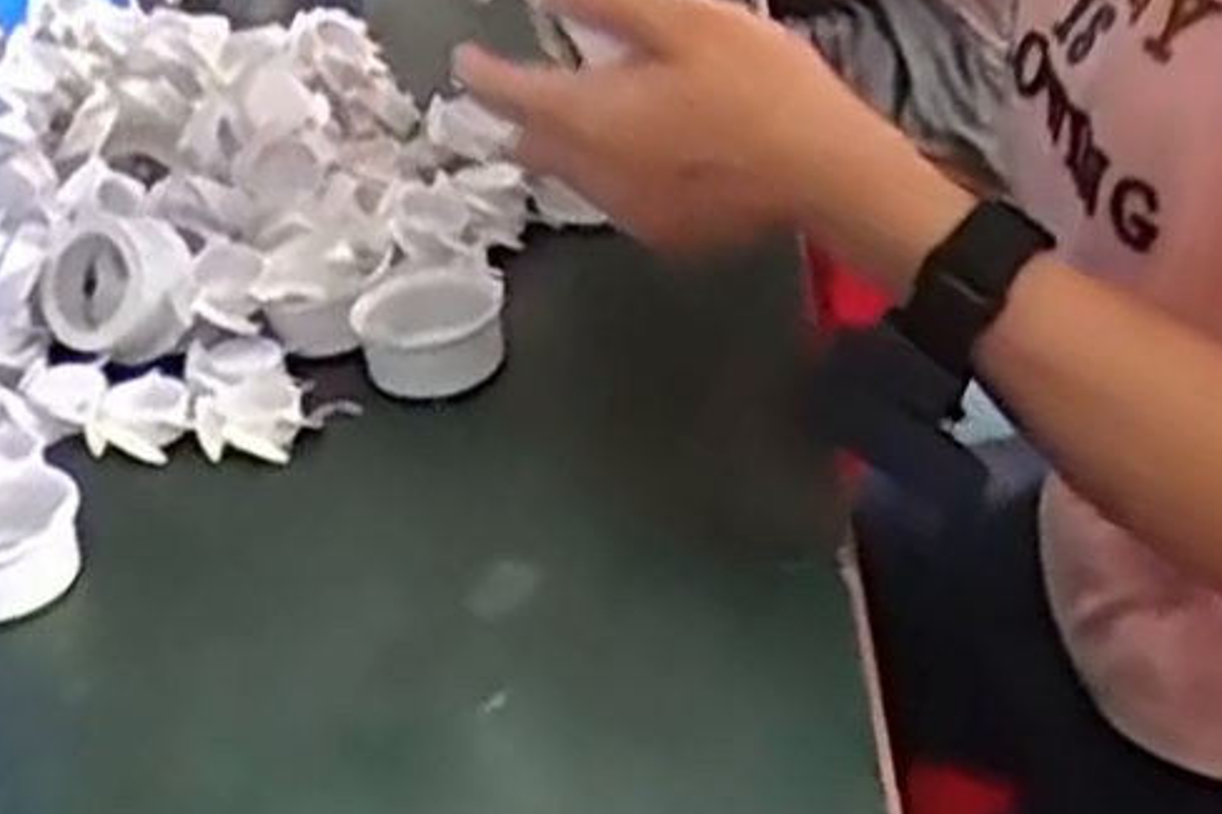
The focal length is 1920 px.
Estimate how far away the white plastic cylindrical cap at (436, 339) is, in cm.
68.3
